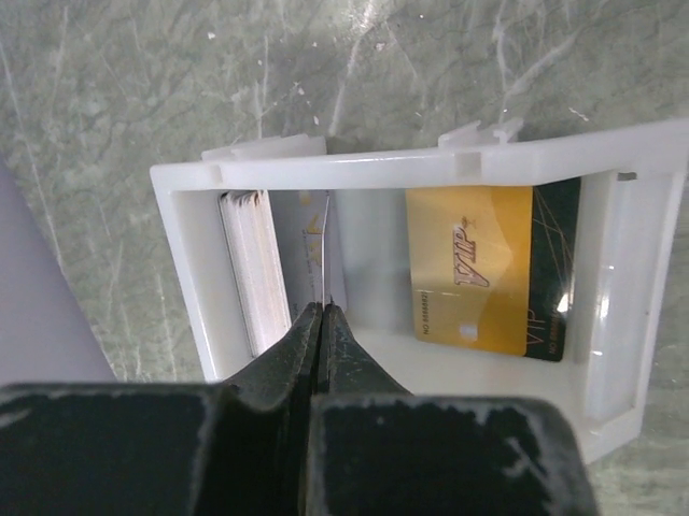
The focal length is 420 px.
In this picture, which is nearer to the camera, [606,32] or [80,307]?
[606,32]

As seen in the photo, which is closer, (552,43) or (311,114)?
(552,43)

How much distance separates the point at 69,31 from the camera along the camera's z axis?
0.27 m

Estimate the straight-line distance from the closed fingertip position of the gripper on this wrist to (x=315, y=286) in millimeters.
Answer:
63

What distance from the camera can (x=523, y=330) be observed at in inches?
7.56

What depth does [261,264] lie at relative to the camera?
18.1 centimetres

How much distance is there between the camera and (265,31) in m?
0.21

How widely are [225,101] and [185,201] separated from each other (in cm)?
9.2

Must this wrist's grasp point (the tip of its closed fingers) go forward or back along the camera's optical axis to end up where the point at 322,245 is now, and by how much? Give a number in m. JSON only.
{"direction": "forward", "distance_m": 0.060}

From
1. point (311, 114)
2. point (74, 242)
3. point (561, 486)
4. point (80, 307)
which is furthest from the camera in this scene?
point (80, 307)

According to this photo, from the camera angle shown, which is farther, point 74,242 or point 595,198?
point 74,242

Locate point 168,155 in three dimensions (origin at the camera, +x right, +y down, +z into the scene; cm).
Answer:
(-11.2, -6.7, 26.8)

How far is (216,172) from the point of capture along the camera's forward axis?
151 millimetres

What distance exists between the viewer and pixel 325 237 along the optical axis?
0.698 feet

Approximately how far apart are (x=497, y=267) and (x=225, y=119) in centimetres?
16.6

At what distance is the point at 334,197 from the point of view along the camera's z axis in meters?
0.22

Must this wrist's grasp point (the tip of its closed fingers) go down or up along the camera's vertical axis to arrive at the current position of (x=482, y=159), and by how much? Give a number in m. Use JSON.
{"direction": "up", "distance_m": 0.045}

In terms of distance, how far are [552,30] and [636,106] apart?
0.04 metres

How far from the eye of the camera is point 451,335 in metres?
0.21

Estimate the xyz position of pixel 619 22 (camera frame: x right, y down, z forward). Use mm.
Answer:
(97, -84, 146)

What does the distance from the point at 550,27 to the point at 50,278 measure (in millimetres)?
434

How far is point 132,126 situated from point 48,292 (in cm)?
21.5

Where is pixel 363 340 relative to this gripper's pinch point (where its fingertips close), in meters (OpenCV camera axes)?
(0.010, 0.027, 0.092)

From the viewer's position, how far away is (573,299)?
177 millimetres

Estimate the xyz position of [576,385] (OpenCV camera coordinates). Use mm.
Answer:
(94, 50, 169)

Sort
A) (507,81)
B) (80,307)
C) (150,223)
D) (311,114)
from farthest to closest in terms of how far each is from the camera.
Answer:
(80,307)
(150,223)
(311,114)
(507,81)

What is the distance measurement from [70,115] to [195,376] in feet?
0.72
